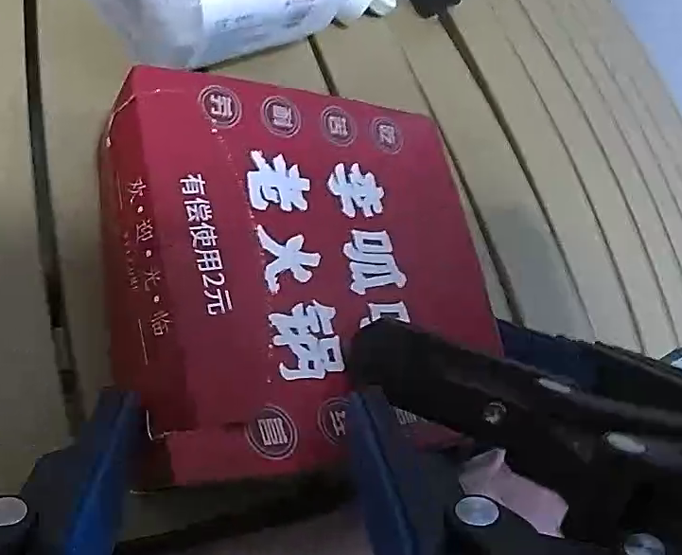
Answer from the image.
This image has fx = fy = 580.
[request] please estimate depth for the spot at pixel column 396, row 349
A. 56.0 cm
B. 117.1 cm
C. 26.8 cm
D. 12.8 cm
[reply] D.
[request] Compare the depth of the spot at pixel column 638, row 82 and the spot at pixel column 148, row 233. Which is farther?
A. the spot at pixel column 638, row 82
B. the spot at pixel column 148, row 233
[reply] A.
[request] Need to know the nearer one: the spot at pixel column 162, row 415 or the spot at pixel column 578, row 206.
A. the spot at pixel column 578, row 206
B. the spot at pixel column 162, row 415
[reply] B.
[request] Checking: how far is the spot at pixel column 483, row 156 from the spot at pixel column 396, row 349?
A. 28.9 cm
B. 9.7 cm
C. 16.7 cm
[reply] C.
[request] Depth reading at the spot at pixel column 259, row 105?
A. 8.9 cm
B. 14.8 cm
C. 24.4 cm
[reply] B.
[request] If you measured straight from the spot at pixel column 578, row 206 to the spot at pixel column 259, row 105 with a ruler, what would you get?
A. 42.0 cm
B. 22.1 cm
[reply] B.
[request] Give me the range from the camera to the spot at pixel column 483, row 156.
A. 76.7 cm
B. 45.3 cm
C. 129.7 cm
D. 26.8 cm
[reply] D.
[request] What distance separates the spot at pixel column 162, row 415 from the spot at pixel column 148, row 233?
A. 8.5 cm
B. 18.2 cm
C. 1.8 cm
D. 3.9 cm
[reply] D.
